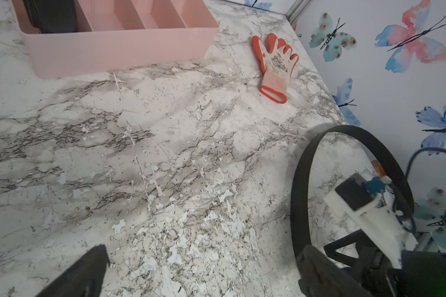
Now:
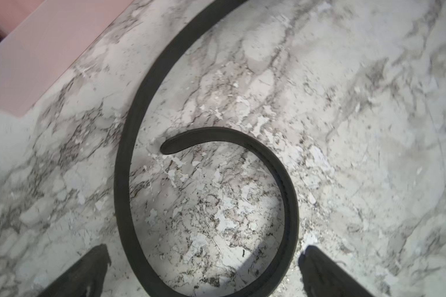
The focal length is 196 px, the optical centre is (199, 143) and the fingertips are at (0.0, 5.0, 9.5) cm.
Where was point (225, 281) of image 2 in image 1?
out of view
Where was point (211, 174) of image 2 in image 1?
[180, 214]
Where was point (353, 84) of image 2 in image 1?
[285, 200]
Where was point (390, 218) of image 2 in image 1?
out of view
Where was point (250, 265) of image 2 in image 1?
out of view
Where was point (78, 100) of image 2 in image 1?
[101, 99]
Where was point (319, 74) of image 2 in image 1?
[270, 182]
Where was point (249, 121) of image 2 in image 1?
[219, 188]
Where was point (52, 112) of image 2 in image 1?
[74, 93]
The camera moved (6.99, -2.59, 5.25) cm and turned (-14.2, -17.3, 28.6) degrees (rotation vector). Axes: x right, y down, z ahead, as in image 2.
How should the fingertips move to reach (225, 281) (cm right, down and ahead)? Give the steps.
Same point in image 1: out of view, so can't triangulate
Depth by eye ≈ 19.3 cm
Right of the camera ≈ 2.6 cm
Down from the camera ≈ 12.7 cm
Offset = (right, down, depth) - fingertips = (2.6, 12.7, 19.3) - (0.0, 5.0, 9.5) = (2.6, 7.7, 9.8) cm
Would the fingertips close on that exact spot? no
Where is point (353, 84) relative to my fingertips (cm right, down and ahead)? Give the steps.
Same point in image 1: (285, 200)
Lens distortion: small, but non-square pixels can throw off triangulation
Depth by eye ≈ 23.8 cm
Right of the camera ≈ 18.8 cm
Down from the camera ≈ -6.8 cm
Offset = (right, down, depth) - fingertips = (18.8, -6.8, 23.8) - (0.0, 5.0, 9.5) = (18.8, -11.8, 14.3) cm
Would the fingertips close on that exact spot? no
